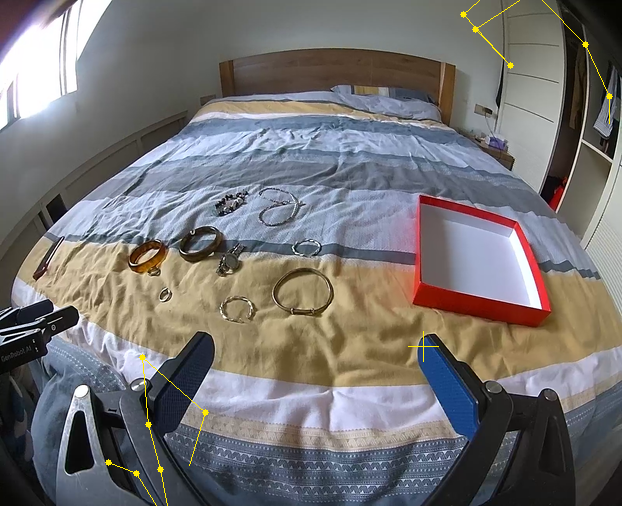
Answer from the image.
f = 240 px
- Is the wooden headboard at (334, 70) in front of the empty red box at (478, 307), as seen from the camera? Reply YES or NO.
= NO
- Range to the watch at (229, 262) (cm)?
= 31.7
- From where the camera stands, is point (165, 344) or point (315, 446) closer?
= point (315, 446)
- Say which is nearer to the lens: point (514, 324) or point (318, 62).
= point (514, 324)
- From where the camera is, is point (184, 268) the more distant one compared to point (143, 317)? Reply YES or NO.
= YES
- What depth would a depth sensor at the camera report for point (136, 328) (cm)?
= 23.2
